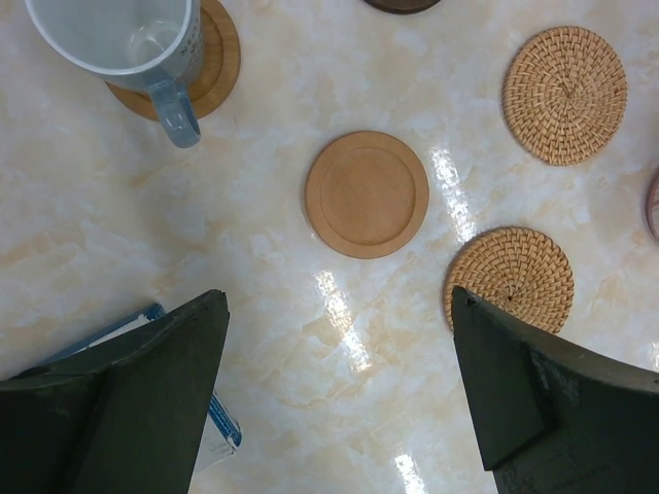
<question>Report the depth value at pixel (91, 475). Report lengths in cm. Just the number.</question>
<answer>7</answer>
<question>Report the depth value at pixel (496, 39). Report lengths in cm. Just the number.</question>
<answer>29</answer>
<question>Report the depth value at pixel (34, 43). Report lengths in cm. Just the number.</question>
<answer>25</answer>
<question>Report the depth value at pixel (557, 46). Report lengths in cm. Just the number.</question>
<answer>29</answer>
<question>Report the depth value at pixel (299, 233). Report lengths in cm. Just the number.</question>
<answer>29</answer>
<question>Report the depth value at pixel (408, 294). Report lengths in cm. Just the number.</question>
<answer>31</answer>
